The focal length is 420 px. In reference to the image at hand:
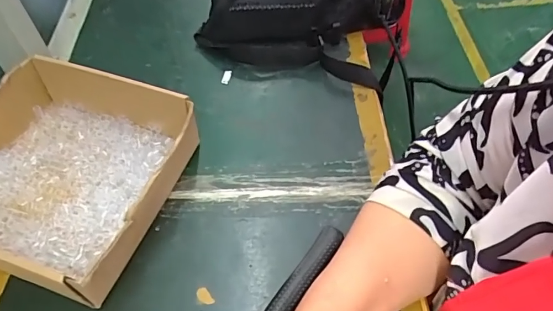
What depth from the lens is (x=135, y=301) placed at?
0.36 m

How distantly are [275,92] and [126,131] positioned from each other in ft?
0.60

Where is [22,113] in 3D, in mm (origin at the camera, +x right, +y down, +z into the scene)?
(-278, -46, 457)

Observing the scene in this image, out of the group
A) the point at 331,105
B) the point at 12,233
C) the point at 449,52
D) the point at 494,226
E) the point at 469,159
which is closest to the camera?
the point at 494,226

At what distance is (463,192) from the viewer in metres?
0.34

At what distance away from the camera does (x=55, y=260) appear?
357 mm

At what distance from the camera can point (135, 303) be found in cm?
35.6

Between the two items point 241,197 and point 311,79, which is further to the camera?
point 311,79

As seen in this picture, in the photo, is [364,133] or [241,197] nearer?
[241,197]

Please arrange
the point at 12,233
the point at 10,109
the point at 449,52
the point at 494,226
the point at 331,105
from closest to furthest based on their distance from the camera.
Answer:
1. the point at 494,226
2. the point at 12,233
3. the point at 10,109
4. the point at 331,105
5. the point at 449,52

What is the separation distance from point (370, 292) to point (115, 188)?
256mm

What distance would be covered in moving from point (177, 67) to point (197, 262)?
10.68 inches

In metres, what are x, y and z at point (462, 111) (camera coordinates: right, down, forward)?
(0.157, -0.037, 0.356)

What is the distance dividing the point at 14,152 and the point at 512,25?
170.9 cm

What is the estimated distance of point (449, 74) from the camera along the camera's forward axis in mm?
1727

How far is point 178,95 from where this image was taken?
41.2cm

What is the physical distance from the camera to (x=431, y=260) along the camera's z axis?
1.086 ft

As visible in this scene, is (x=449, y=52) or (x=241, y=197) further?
(x=449, y=52)

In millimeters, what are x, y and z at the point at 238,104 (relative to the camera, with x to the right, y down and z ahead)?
(-46, -62, 512)

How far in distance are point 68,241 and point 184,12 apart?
358 millimetres

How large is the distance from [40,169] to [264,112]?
252 mm

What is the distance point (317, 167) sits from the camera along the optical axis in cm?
44.9

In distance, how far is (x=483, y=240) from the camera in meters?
0.28
